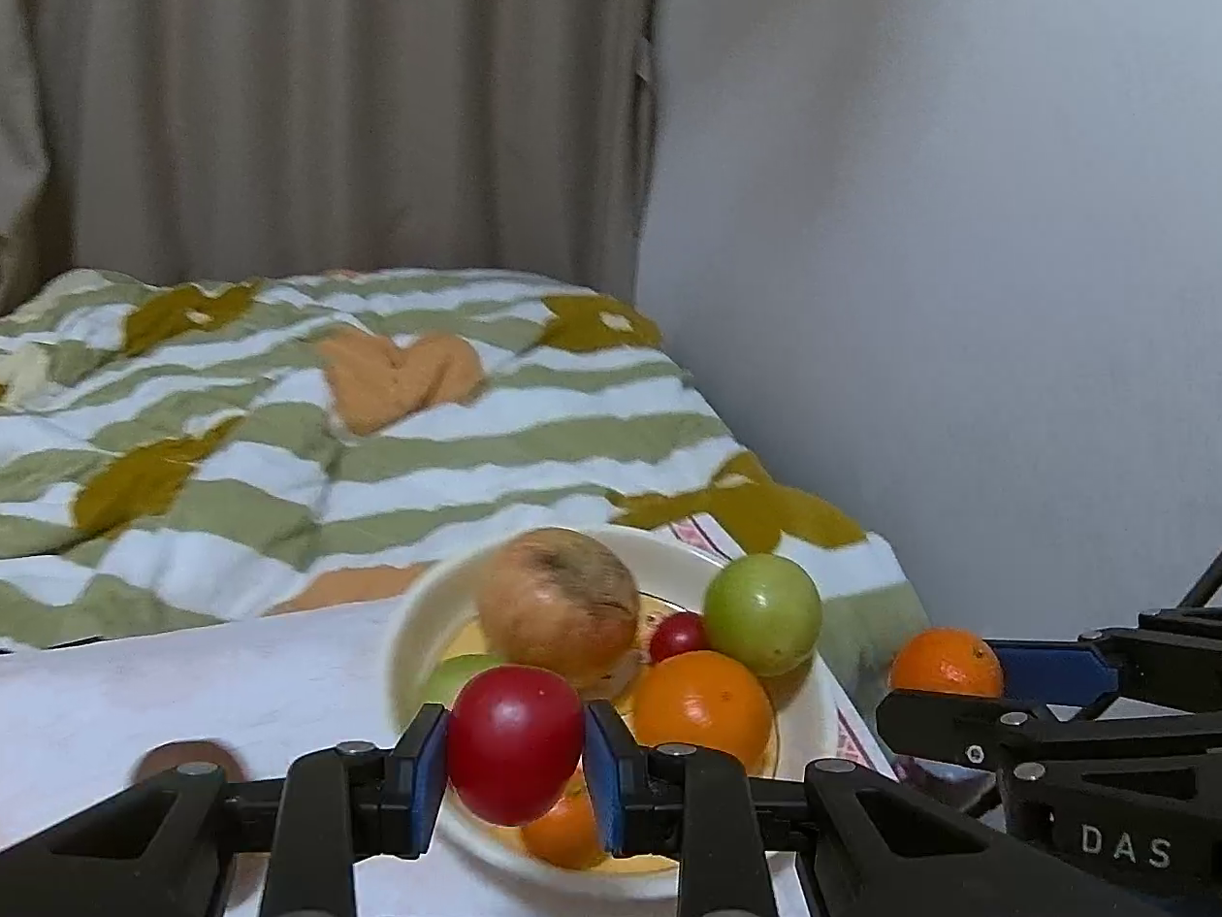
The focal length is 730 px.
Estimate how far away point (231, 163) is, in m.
1.11
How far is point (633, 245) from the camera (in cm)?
130.5
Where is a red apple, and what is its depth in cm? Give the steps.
Location: (516, 723)
Endpoints: (506, 825), (522, 666)
Size in pixels = sqrt((522 - 506)^2 + (825 - 666)^2) = 160 px
Physical size: about 3.3 cm
Distance = focal length * physical size / size in pixels = 730 * 3.3 / 160 = 15.1 cm
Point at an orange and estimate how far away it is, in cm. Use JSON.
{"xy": [693, 697], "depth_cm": 27.4}
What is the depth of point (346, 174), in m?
1.18
